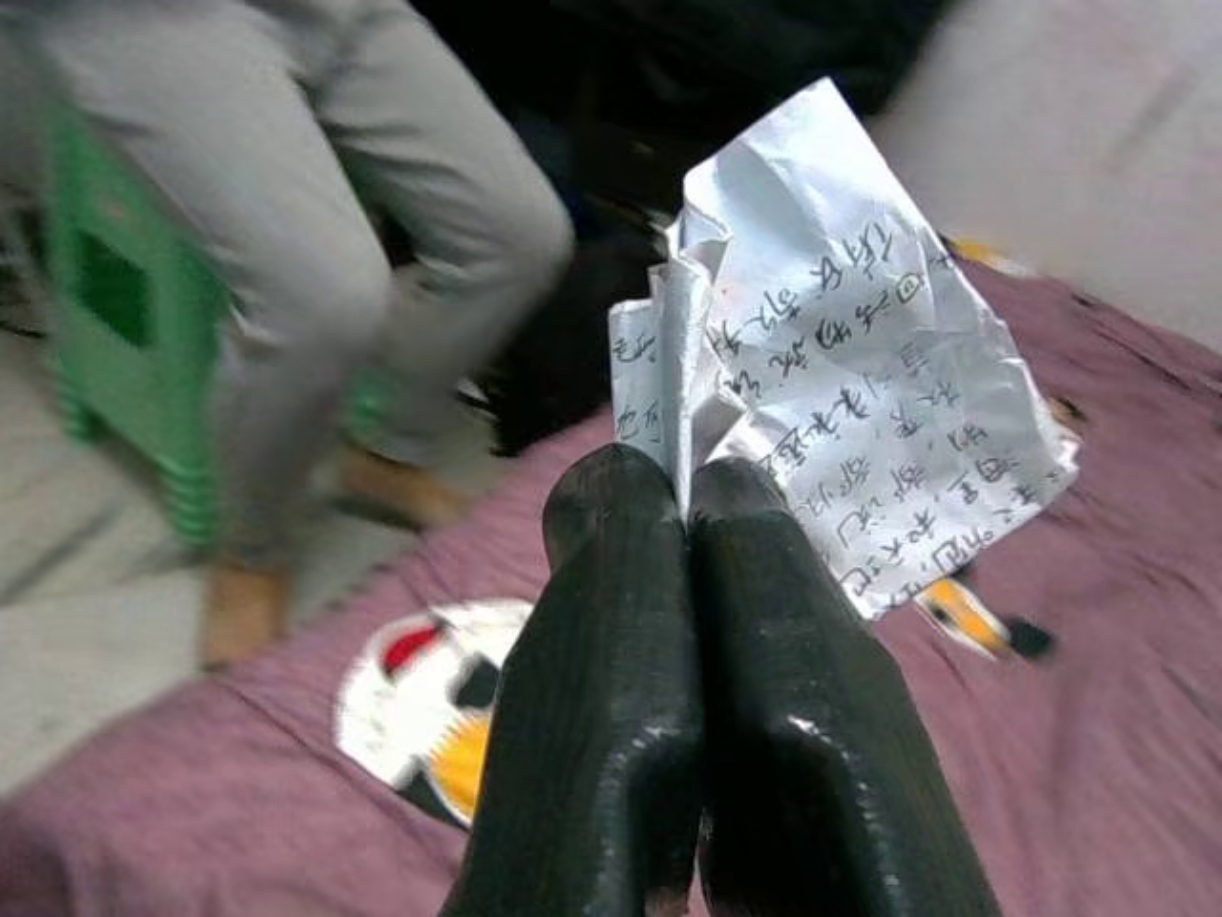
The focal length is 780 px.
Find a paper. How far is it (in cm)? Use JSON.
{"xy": [812, 339], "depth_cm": 11.5}
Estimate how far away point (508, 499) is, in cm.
62.5
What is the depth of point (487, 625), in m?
0.516
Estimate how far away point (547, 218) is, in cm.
90.7
